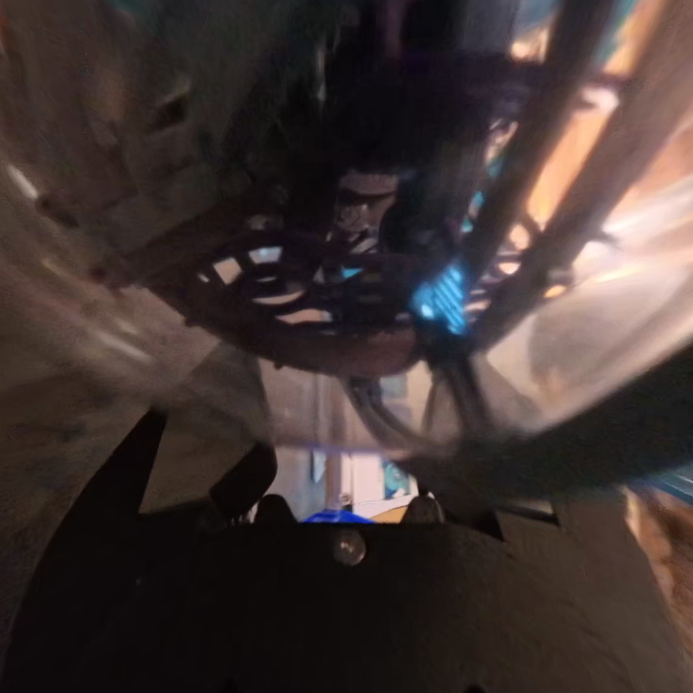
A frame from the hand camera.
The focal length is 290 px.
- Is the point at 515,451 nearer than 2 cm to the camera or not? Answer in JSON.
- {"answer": false}
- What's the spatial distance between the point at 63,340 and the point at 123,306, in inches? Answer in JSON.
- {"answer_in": 1.0}
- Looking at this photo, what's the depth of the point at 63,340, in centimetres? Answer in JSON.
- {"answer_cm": 7.5}
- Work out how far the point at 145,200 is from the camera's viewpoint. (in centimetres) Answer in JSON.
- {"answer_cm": 5.4}
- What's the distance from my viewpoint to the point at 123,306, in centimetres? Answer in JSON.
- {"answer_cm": 6.7}
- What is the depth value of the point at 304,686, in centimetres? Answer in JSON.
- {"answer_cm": 3.7}
